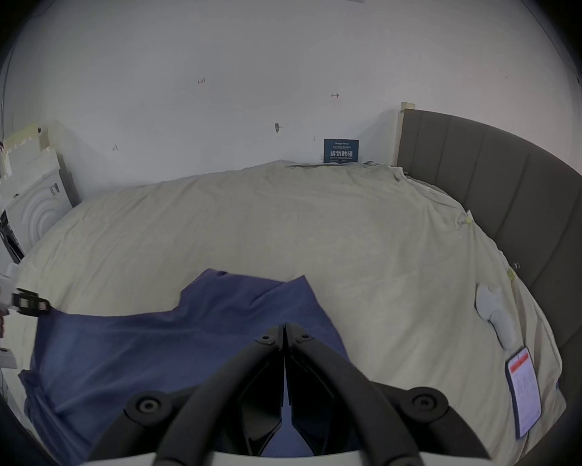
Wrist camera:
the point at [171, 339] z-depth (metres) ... 0.21
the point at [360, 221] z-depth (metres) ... 0.42
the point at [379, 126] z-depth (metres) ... 0.81
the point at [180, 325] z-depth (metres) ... 0.23
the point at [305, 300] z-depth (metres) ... 0.26
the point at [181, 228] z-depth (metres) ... 0.44
